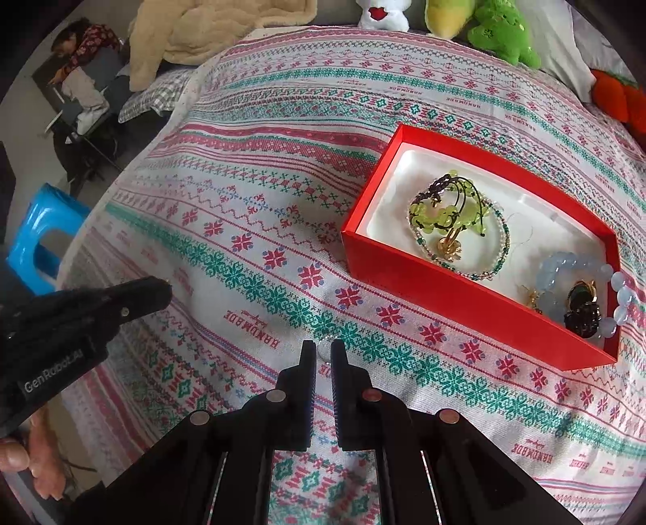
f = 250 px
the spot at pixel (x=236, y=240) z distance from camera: 17.6 cm.
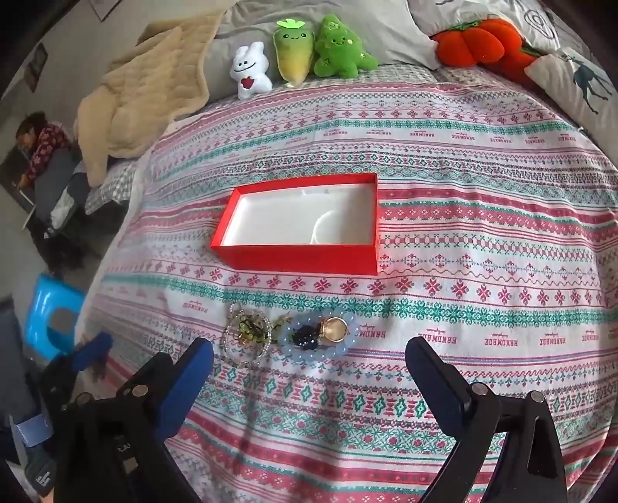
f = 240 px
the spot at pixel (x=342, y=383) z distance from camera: 20.8 cm.
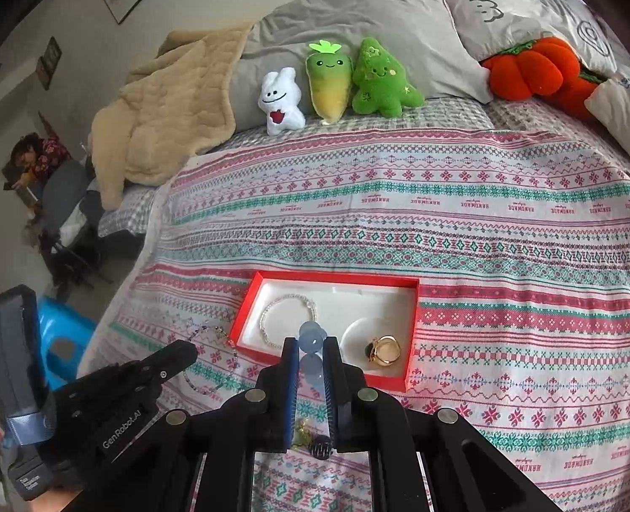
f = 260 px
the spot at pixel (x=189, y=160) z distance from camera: 66.1 cm.
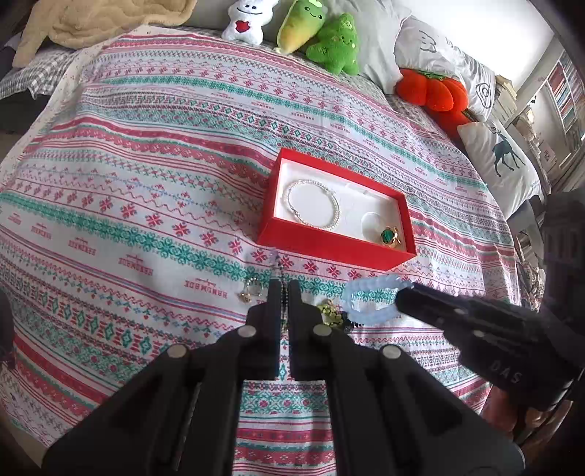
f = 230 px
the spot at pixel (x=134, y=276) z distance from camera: 16.7 cm.
